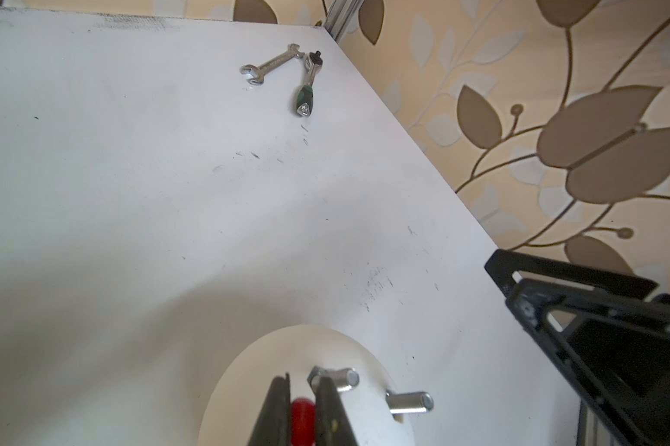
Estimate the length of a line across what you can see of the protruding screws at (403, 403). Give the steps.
True size ≈ 2.1 cm
Edges: (387, 403), (433, 403)
Size in the image = 433 - 387 = 46 px
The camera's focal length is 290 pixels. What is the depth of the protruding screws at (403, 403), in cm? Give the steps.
Depth = focal length * true size / size in the image = 290 * 2.1 / 46 = 13.2 cm
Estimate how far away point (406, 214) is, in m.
0.410
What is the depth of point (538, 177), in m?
0.476
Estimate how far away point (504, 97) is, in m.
0.472
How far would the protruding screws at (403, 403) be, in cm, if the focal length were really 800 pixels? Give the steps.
Depth = focal length * true size / size in the image = 800 * 2.1 / 46 = 36.5 cm
